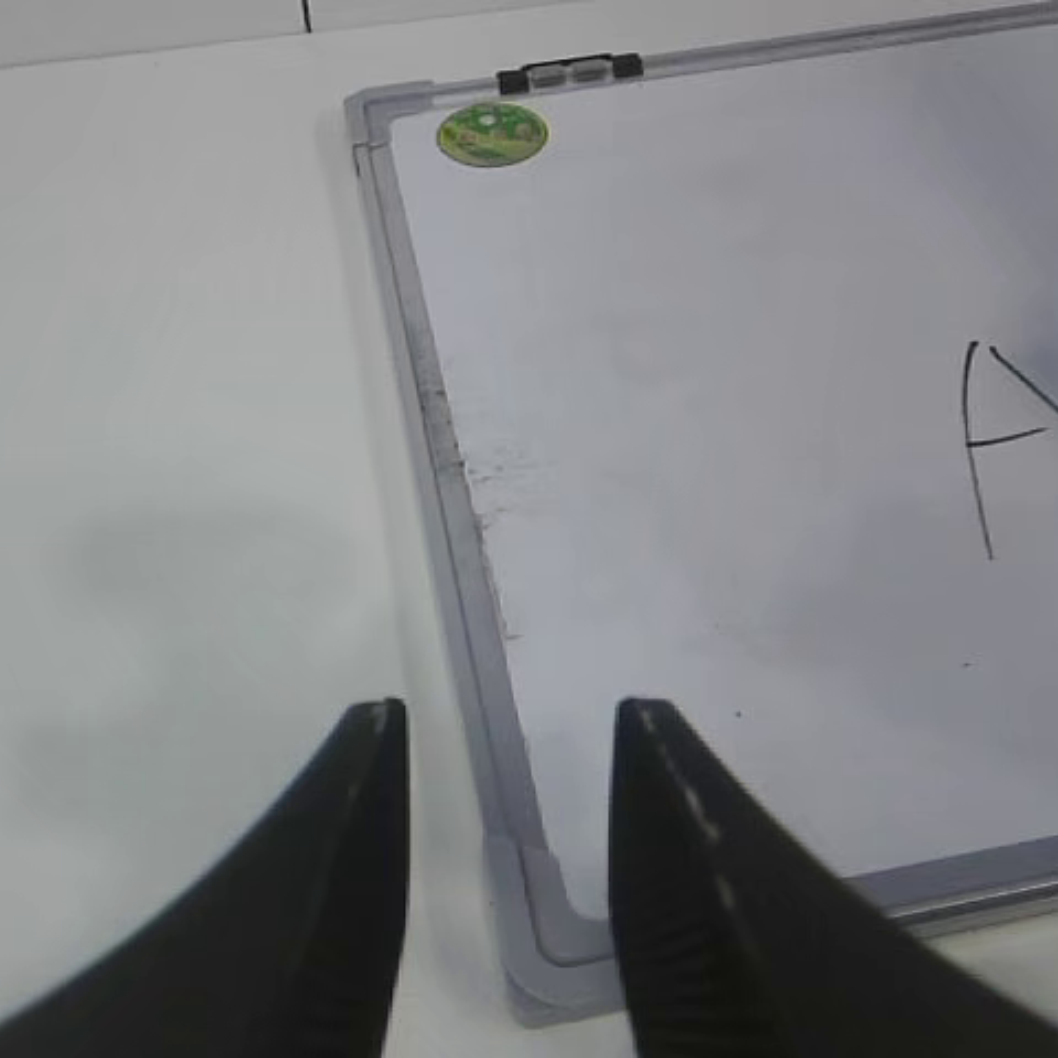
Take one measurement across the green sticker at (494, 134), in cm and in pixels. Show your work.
Real span ≈ 5.3 cm
Edges: (439, 134), (547, 134)
Span in the image = 547 − 439 = 108 px
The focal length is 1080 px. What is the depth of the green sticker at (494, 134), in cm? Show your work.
Depth = focal length × real span / span in the image = 1080 × 5.3 / 108 = 53.0 cm
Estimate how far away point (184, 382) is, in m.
0.439
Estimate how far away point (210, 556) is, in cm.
38.3
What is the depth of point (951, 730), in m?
0.324
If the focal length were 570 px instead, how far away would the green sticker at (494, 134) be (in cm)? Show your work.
Depth = focal length × real span / span in the image = 570 × 5.3 / 108 = 28.0 cm
